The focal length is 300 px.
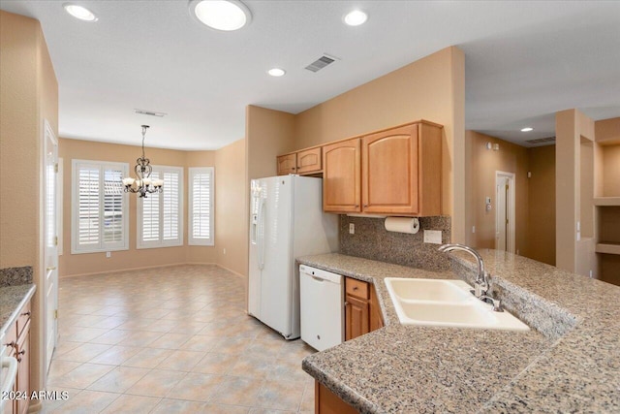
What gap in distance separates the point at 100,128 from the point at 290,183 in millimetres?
4117

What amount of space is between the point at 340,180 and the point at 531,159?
573 centimetres

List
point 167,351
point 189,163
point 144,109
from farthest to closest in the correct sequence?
point 189,163 → point 144,109 → point 167,351

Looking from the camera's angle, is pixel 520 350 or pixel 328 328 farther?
pixel 328 328

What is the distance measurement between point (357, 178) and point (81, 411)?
2.78m

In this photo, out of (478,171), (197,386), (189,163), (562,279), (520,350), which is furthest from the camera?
(189,163)

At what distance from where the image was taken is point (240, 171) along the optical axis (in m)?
6.24

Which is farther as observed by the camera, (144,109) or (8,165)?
(144,109)

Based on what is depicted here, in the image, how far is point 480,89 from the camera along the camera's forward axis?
11.4 feet

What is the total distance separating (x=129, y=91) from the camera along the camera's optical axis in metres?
3.56

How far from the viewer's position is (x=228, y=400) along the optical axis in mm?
2271

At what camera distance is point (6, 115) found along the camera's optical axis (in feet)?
6.61

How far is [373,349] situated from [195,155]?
7.12 m

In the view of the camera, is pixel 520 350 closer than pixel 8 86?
Yes

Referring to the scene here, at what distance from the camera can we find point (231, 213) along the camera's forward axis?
667 cm

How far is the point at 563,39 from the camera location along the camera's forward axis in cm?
240

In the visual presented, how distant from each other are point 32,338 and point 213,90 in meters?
2.78

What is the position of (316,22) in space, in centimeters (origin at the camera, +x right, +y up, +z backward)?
(5, 132, -217)

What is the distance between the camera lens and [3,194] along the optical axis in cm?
201

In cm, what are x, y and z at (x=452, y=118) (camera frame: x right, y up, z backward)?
(117, 72, -249)

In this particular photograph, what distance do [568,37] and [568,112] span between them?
2.28 m

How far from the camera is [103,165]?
6270mm

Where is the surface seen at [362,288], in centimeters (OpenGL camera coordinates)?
(43, -66, -248)
